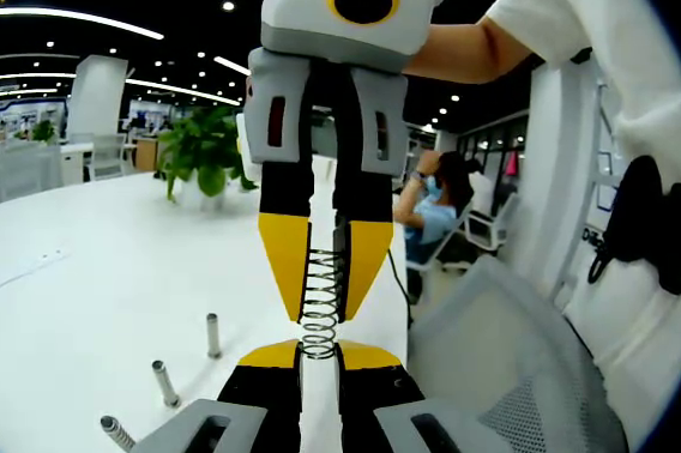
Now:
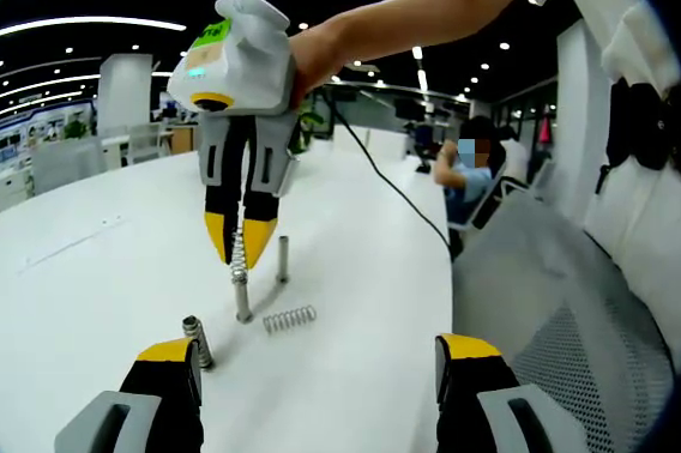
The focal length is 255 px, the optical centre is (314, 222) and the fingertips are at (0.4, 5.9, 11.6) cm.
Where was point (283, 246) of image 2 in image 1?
[213, 324]
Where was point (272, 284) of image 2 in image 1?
[205, 361]
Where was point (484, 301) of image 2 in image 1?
[442, 372]
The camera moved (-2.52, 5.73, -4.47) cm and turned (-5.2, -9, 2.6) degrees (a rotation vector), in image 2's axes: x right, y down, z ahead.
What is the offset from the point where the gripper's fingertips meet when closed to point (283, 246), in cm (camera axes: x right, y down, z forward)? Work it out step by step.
In image 1: (213, 324)
Lens distortion: too large to triangulate
Depth ≈ 29.3 cm
Right of the camera = (x - centre x) * depth / focal length = (283 - 314) * 29.3 / 255 = -3.6 cm
Down from the camera = (y - centre y) * depth / focal length = (246 - 222) * 29.3 / 255 = 2.8 cm
Offset = (right, down, depth) - fingertips = (-3.6, 2.8, 29.3) - (0.4, 5.9, 11.6) = (-4.0, -3.1, 17.7) cm
Between the fingers? no
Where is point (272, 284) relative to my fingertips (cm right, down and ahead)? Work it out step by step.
In image 1: (205, 361)
Lens distortion: too large to triangulate
Depth ≈ 30.6 cm
Right of the camera ≈ -5.2 cm
Down from the camera ≈ 7.7 cm
Offset = (right, down, depth) - fingertips = (-5.2, 7.7, 30.6) - (0.4, 5.9, 11.6) = (-5.6, 1.8, 19.0) cm
Between the fingers? no
